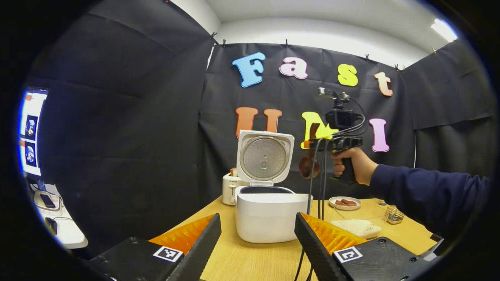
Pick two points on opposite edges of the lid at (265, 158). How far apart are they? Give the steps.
Real size ≈ 23.1 cm
Endpoints: (237, 156), (291, 160)
Apparent size = √((291 - 237)² + (160 - 156)²) = 54 px
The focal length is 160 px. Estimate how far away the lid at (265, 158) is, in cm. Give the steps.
Depth = focal length × real size / apparent size = 160 × 23.1 / 54 = 68.4 cm
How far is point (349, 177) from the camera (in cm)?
36.6
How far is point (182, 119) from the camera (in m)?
0.888
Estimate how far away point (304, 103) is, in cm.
111.1
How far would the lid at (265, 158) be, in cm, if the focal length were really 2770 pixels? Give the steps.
Depth = focal length × real size / apparent size = 2770 × 23.1 / 54 = 1184.9 cm
